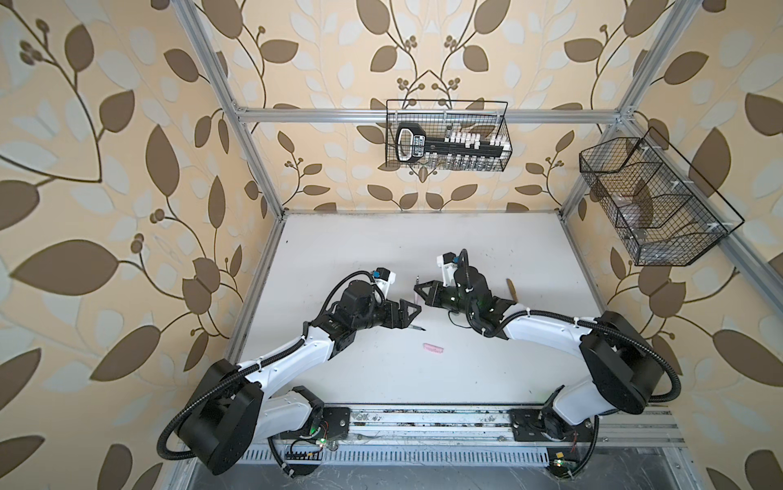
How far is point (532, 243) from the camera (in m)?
1.125
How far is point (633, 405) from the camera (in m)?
0.437
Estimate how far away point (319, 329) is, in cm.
60.6
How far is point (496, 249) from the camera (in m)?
1.104
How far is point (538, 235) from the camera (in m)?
1.139
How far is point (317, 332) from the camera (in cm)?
60.0
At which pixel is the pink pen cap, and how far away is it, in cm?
(430, 346), 87.6 cm
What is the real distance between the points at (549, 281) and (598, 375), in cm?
59.5
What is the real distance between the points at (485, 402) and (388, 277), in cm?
41.7
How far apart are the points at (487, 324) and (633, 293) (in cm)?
57.1
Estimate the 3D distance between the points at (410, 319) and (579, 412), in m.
0.389
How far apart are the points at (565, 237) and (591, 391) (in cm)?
74.0
